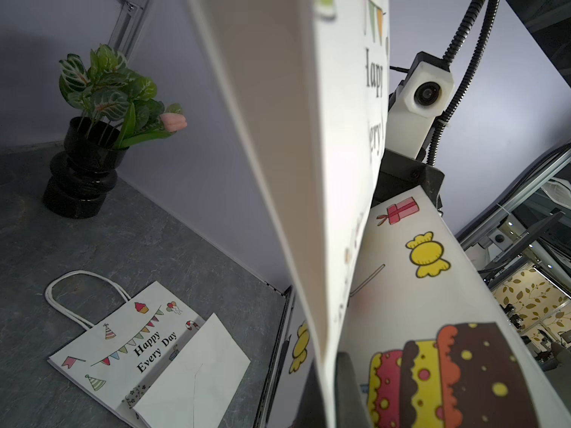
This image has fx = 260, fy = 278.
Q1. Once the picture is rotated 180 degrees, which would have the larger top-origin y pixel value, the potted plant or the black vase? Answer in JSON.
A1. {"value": "the potted plant"}

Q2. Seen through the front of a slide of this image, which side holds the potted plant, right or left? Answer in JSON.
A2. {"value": "left"}

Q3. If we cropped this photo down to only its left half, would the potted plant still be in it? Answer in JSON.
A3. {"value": "yes"}

